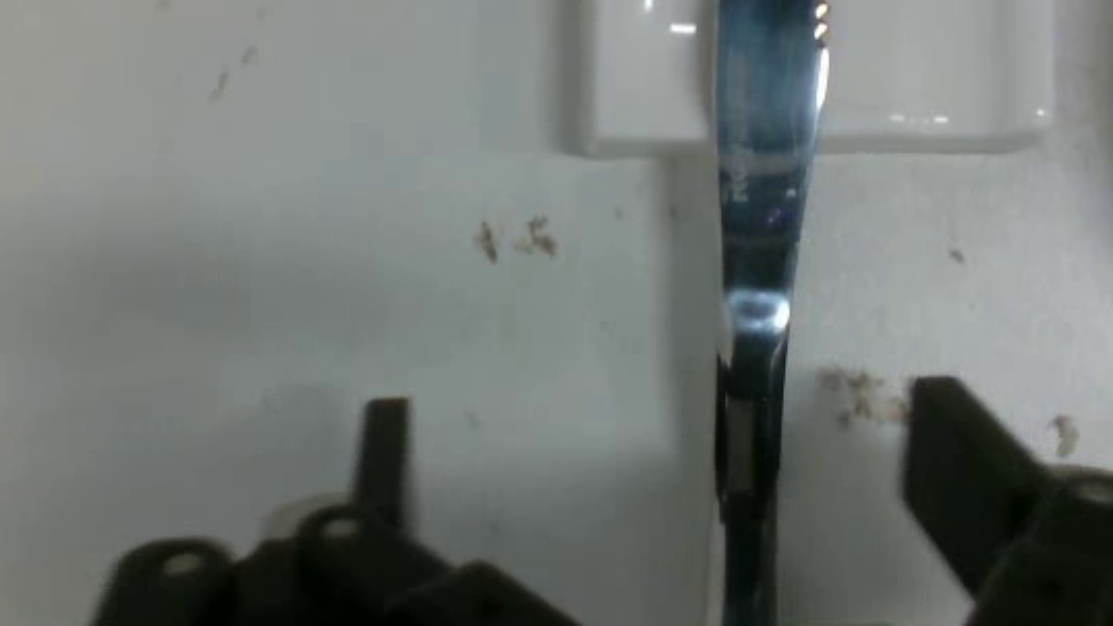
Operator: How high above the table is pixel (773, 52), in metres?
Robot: It's 0.018 meters up.
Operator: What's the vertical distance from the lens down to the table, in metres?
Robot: It's 0.223 meters up.
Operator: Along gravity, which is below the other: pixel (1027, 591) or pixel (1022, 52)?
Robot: Pixel (1022, 52) is lower.
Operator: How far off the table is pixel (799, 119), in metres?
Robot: It's 0.016 meters up.
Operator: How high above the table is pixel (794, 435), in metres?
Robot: Its height is 0.000 meters.
